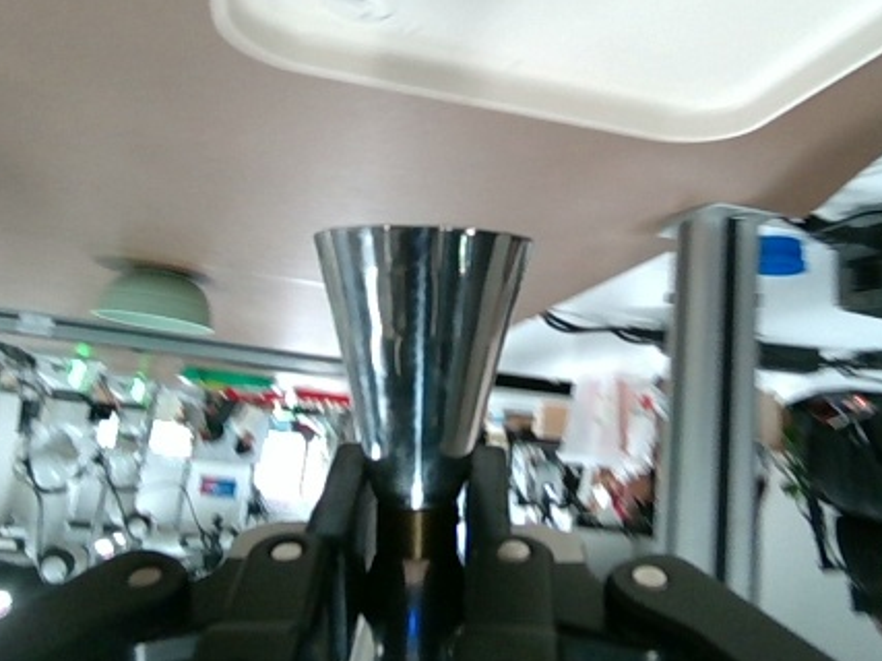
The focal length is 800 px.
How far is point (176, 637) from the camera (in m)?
0.107
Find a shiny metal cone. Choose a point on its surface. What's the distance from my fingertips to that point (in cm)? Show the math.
Where the fingertips would meet: pixel (419, 522), depth ≈ 16.4 cm
Shiny metal cone: pixel (424, 298), depth ≈ 13.4 cm
Forward = object depth - fingertip depth = 13.4 - 16.4 = -3.0 cm
Right of the fingertips ≈ 0.3 cm
Down from the fingertips ≈ -4.9 cm
Straight-line distance = √(forward² + right² + down²) = √((-3.0)² + 0.3² + (-4.9)²) = 5.8 cm
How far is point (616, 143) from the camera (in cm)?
39.3
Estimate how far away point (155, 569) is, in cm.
11.1
